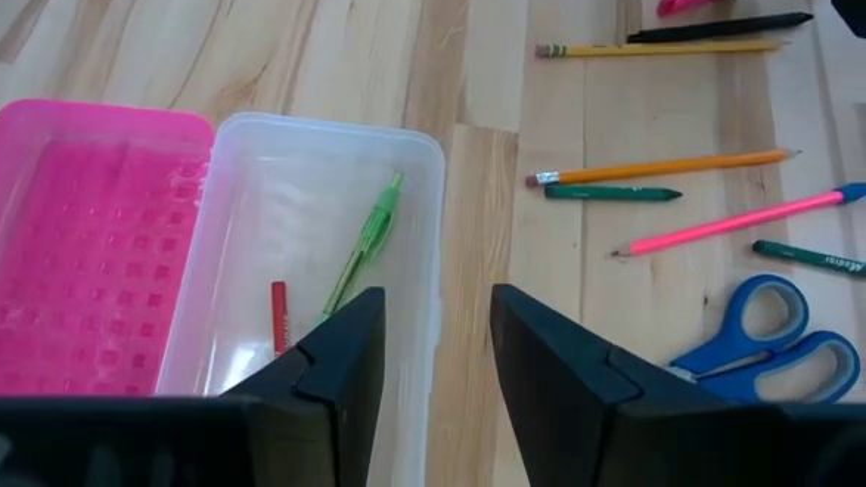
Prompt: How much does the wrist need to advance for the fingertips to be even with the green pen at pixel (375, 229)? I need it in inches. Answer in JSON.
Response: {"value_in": 6.7}

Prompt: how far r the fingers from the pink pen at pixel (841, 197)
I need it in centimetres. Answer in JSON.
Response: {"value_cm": 34.3}

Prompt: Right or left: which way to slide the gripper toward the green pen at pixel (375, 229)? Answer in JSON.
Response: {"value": "left"}

